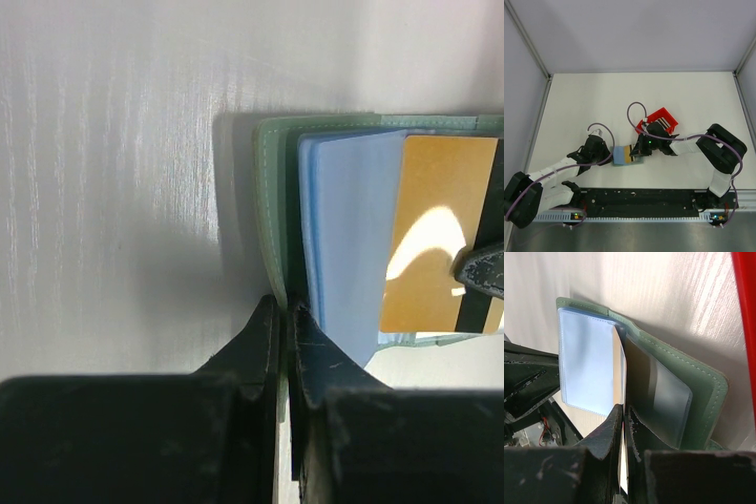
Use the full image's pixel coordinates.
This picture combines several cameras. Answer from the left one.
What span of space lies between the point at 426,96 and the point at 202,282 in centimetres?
10.8

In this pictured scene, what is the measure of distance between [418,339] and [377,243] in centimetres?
7.5

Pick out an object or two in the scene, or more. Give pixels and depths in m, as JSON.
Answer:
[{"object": "gold card", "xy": [435, 232], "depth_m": 0.151}]

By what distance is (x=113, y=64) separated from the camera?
10.4cm

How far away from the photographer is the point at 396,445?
0.030m

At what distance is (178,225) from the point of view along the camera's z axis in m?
0.125

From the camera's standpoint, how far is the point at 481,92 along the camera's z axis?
161 mm

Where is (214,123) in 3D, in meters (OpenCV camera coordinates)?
(-0.011, -0.037, 0.120)

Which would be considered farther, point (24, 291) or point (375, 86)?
point (375, 86)

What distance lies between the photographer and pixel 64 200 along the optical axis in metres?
0.110

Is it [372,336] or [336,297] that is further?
[372,336]

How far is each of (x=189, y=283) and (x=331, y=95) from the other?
7.7 centimetres

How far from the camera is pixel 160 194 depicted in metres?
0.120

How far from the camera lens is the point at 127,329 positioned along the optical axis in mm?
130

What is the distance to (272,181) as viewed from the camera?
0.415ft

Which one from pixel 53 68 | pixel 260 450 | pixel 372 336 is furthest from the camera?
pixel 372 336

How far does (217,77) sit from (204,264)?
0.056m

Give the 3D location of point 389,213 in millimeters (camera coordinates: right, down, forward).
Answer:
(48, -14, 142)
